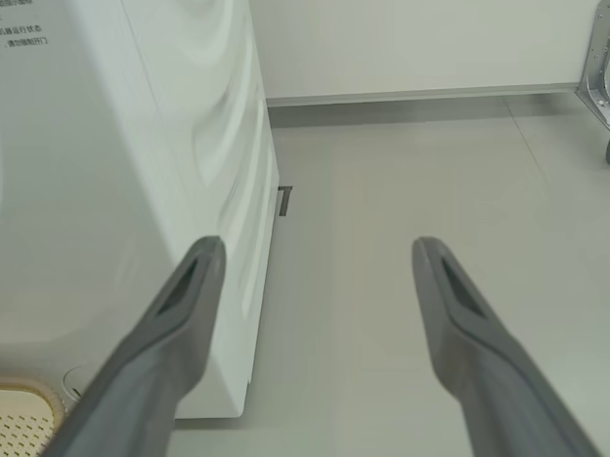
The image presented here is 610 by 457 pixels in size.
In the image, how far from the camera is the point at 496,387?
77mm

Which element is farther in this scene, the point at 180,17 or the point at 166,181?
the point at 180,17

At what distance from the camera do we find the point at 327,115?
104.0 cm

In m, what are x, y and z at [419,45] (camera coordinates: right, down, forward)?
(0.199, -0.322, 0.850)

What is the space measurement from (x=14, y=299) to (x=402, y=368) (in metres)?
0.406

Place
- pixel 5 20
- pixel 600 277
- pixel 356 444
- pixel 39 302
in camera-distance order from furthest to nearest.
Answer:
pixel 600 277 > pixel 356 444 > pixel 39 302 > pixel 5 20

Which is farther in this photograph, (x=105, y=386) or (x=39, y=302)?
(x=39, y=302)

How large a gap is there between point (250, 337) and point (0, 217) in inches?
11.81

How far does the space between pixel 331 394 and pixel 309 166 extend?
471 mm

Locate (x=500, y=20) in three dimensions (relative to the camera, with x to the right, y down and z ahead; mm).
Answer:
(326, -350, 816)

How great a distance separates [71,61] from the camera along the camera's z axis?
25.3 centimetres

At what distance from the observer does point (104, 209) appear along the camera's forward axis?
0.318 metres

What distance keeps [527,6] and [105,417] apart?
917mm

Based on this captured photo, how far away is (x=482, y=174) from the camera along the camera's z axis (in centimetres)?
83.6

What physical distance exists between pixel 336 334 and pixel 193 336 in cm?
53.4

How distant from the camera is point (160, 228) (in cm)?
33.0

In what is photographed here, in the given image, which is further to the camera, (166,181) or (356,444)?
(356,444)

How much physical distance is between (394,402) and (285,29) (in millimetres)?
640

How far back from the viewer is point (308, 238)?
74.9cm

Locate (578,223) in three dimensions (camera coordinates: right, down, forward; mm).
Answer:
(410, -9, 723)

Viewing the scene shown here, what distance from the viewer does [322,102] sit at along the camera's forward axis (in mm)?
934

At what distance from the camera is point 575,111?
0.968 meters

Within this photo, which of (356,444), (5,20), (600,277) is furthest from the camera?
(600,277)
